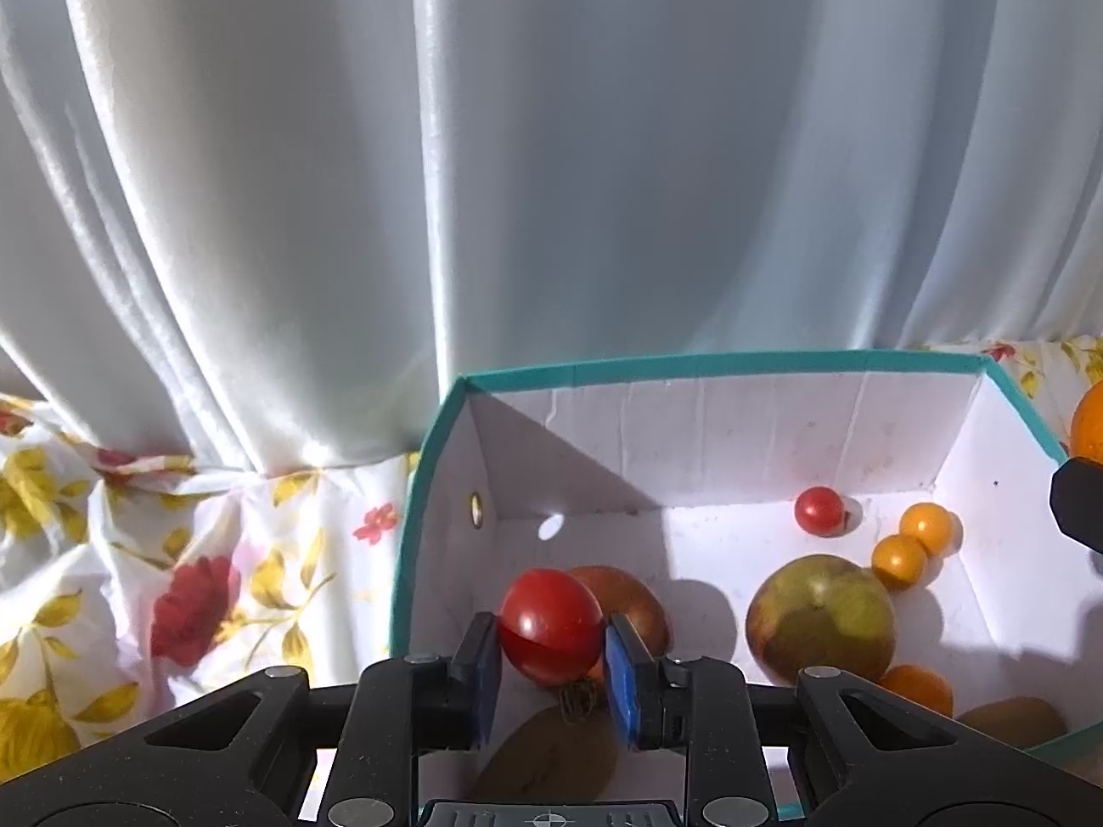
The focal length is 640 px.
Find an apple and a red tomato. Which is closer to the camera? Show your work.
Apple: at (821, 616), depth ≈ 24.6 cm
Red tomato: at (553, 625), depth ≈ 13.7 cm
Compare the depths: 13.7 < 24.6
Closer: red tomato
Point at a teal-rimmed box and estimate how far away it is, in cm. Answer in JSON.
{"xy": [1011, 395], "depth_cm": 26.0}
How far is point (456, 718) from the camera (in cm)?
9.9
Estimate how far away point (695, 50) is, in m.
0.262
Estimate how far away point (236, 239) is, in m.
0.280
